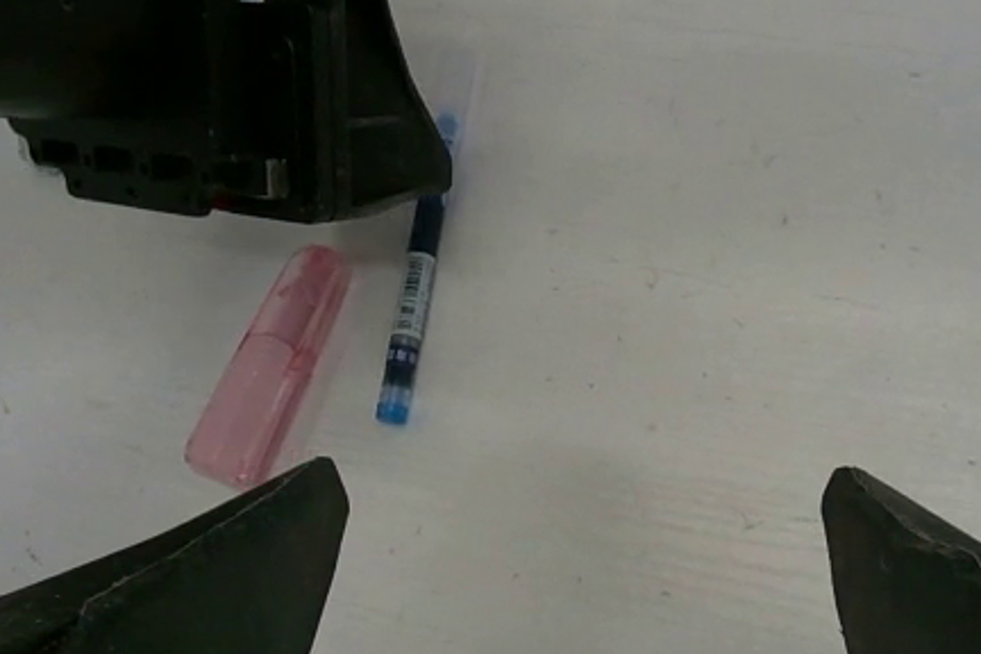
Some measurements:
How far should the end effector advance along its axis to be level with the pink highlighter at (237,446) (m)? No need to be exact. around 0.08 meters
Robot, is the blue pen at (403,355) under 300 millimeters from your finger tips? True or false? true
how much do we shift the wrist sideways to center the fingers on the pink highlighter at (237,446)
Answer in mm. left by 115 millimeters
